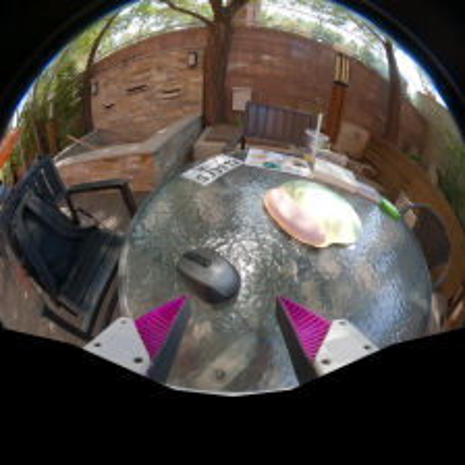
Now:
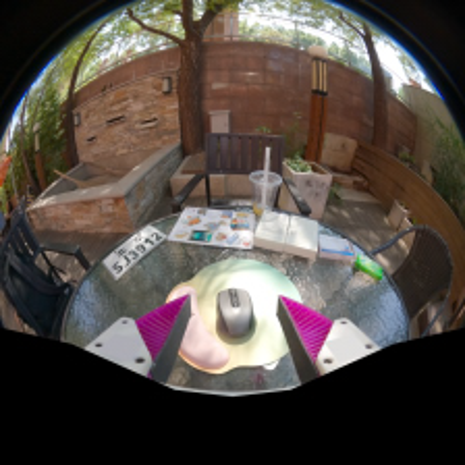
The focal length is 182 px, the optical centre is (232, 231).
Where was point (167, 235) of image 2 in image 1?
[243, 162]
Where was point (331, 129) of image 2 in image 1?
[346, 118]
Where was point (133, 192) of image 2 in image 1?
[161, 151]
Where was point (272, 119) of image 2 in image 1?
[292, 101]
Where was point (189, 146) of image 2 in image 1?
[210, 117]
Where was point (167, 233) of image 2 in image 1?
[242, 160]
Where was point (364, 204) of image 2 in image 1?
hidden
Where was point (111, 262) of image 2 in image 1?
[192, 175]
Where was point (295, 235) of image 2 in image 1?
[341, 175]
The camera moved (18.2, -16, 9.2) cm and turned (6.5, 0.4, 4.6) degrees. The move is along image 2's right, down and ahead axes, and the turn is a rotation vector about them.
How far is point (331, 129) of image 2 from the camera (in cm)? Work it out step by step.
Match in image 1: (346, 118)
Lens distortion: too large to triangulate
Depth by eye ≈ 265.2 cm
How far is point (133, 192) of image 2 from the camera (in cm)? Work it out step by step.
Match in image 1: (161, 151)
Lens distortion: too large to triangulate
Depth by eye ≈ 149.3 cm
